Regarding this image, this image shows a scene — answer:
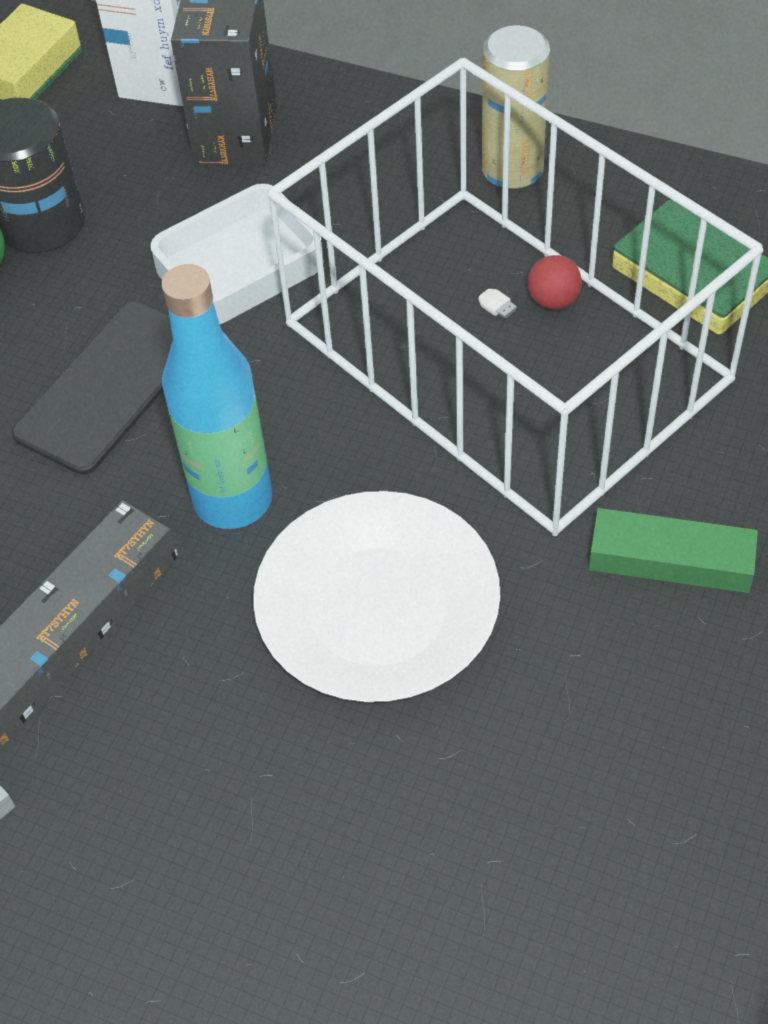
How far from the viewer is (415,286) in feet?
4.177

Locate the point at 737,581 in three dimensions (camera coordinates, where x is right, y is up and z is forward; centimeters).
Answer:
(24.6, -4.8, 108.5)

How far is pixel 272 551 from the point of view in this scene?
110.5 centimetres

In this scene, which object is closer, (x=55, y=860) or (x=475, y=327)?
(x=55, y=860)

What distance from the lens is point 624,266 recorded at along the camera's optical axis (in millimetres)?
1261

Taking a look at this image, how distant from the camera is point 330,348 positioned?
48.18 inches

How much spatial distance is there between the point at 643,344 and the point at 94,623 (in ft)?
1.374

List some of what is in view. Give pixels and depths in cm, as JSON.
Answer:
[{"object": "plug", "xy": [497, 303], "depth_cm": 124.8}, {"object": "block", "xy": [674, 550], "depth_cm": 108.9}]

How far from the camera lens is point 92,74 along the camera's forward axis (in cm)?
144.2

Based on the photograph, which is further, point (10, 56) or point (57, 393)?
point (10, 56)

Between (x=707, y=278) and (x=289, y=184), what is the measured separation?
0.340 meters

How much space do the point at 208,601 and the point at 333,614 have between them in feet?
0.299

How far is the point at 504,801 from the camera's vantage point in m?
1.012

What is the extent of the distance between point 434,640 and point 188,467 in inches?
8.31

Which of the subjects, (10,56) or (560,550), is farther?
(10,56)

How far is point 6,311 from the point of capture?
1278 millimetres

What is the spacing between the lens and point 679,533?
1.096m

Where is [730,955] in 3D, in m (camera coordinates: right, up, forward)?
(0.211, -0.270, 0.949)
